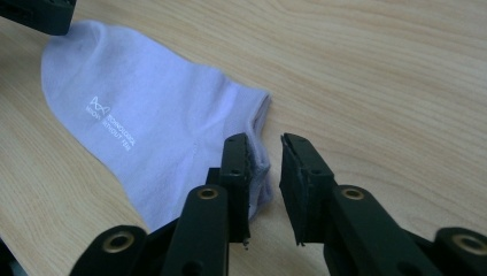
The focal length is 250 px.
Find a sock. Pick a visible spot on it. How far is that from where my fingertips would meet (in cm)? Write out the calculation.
Where the fingertips would meet: at (262, 152), depth ≈ 11.2 cm
Sock: at (151, 107), depth ≈ 15.2 cm
Ahead = object depth - fingertip depth = 15.2 - 11.2 = 4.0 cm
Right of the fingertips ≈ -6.5 cm
Down from the fingertips ≈ -2.5 cm
Total distance = √(ahead² + right² + down²) = √(4.0² + (-6.5)² + (-2.5)²) = 8.0 cm
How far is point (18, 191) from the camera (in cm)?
14.7
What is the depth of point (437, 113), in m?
0.133
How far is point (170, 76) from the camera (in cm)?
16.2
